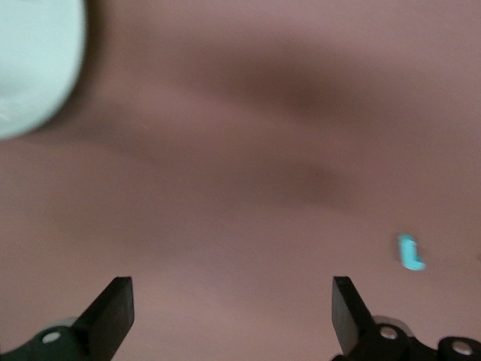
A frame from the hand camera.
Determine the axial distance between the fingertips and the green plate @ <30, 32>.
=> approximately 6.6 centimeters
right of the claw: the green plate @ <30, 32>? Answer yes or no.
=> no
